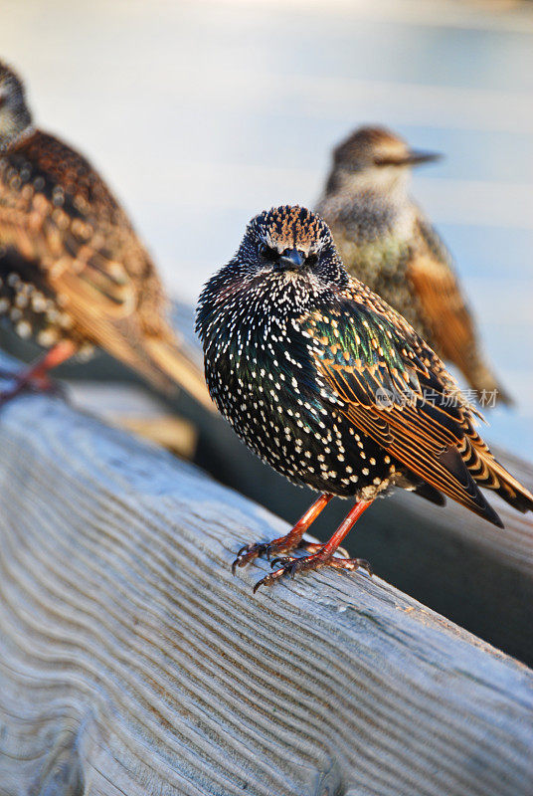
distance from camera to the starling @ 402,249?
0.69 metres.
How much farther than the surface at 197,534 is the surface at 20,495 from the camera?
0.08 metres.
Let me check the distance from the surface at 211,302 to the starling @ 402,249.
0.18 metres.
